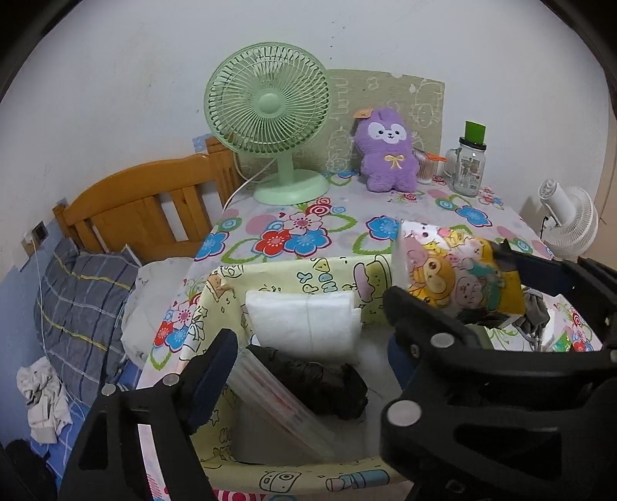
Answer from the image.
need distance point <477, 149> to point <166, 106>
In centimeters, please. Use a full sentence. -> In the real scene, point <477, 149> and point <166, 106> are separated by 79 cm, point to point.
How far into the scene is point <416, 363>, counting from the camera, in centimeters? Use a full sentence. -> Along the camera's viewing axis, point <416, 363> is 7 cm out.
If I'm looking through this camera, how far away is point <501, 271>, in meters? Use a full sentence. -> Point <501, 271> has a depth from the camera of 0.09 m.
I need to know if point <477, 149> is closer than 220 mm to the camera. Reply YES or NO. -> NO
